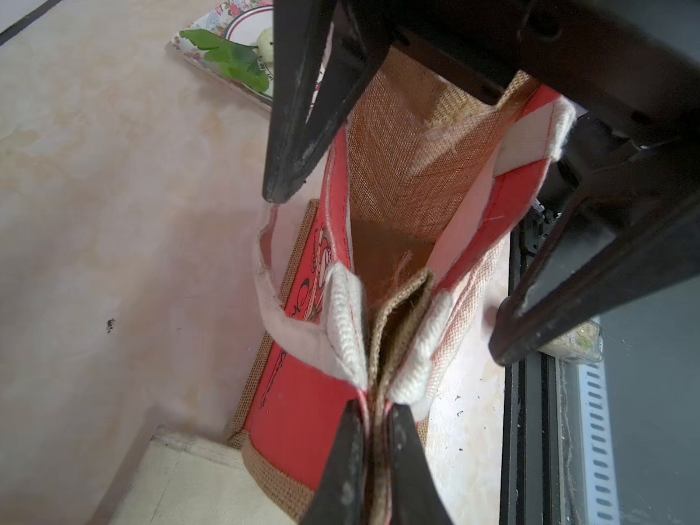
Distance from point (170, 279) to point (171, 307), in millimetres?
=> Roughly 28 millimetres in a straight line.
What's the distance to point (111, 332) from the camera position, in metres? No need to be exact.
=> About 0.29 metres.
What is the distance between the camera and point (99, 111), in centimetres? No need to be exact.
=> 38 centimetres.
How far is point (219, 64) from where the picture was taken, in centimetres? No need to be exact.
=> It's about 39 centimetres away.
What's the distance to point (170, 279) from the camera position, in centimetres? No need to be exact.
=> It's 32 centimetres away.
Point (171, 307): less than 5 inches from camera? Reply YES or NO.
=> NO.
